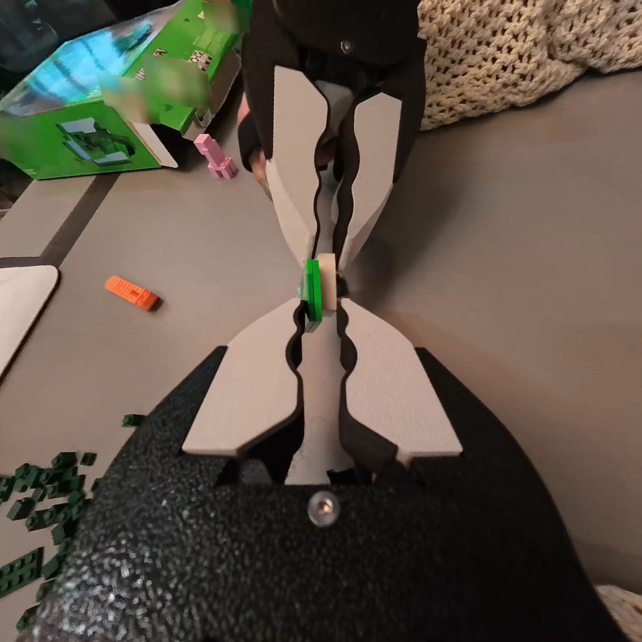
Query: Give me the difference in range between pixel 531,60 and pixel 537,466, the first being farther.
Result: around 7.5 centimetres
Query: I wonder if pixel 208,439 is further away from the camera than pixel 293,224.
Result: no
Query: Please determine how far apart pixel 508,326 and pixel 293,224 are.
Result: around 13.7 centimetres
